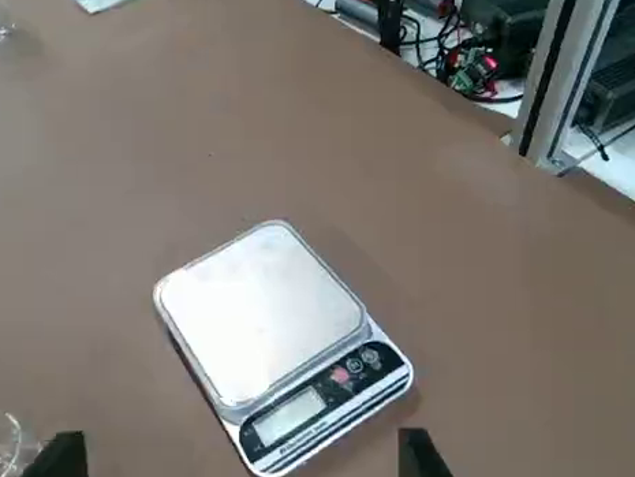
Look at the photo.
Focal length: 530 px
Prompt: Which lies at a shorter distance from the camera: the point at (x=99, y=110) or the point at (x=120, y=295)?
Response: The point at (x=120, y=295) is closer.

Prompt: From where this photo was taken, how far away is the point at (x=210, y=37) in cm? Roughly is fine.
Response: 81 centimetres.

Prompt: Can you see whether the point at (x=466, y=123) or the point at (x=14, y=448) is farther from the camera?
Response: I think the point at (x=466, y=123).

Prompt: Guess how far the point at (x=560, y=187) is from the lens. Give it in cm. Roughly is fine.
Response: Somewhere near 57 centimetres.

Prompt: In three-dimensional space, how far apart are the point at (x=560, y=187) and the point at (x=210, y=37) in cm? Roughly is fine.
Response: approx 54 centimetres

Prompt: Can you tell how far the point at (x=170, y=458) is from the camera in cm? Roughly is fine.
Response: Looks like 40 centimetres.

